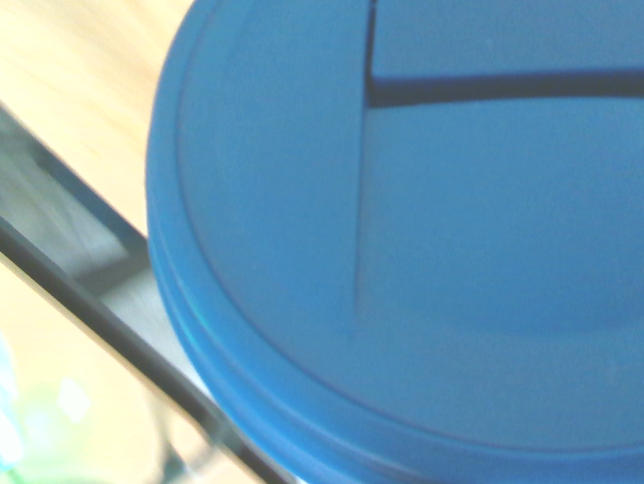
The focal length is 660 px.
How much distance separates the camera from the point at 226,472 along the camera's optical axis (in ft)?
1.840

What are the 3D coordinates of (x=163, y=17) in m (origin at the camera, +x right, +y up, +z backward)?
(-0.091, 0.128, -0.378)

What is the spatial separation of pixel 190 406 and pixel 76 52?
1.044 feet

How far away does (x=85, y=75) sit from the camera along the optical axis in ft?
1.260

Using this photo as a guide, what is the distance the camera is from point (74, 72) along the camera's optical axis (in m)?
0.384

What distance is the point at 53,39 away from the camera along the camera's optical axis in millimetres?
381

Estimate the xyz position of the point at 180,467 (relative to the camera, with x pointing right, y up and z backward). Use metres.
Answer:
(-0.117, -0.186, -0.551)

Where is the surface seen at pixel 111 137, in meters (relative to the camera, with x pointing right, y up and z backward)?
(-0.124, 0.062, -0.390)

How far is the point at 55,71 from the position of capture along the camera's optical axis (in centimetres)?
38.4

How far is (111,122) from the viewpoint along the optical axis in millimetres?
388

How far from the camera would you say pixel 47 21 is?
37.9cm

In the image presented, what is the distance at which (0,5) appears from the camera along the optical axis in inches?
14.89

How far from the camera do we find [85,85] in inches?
15.16
